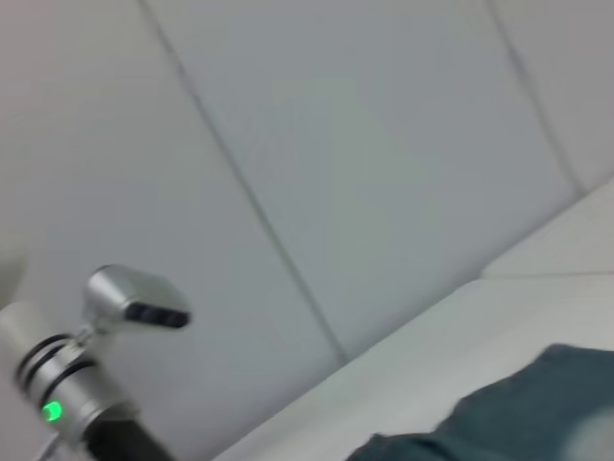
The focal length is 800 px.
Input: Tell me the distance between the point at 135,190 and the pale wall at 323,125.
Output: approx 23.8 cm
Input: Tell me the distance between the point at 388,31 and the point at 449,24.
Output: approx 8.2 cm
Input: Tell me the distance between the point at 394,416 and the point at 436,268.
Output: approx 30.9 cm
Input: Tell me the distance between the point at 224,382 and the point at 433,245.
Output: approx 31.3 cm
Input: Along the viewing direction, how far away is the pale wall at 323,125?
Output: 96.9 cm from the camera.
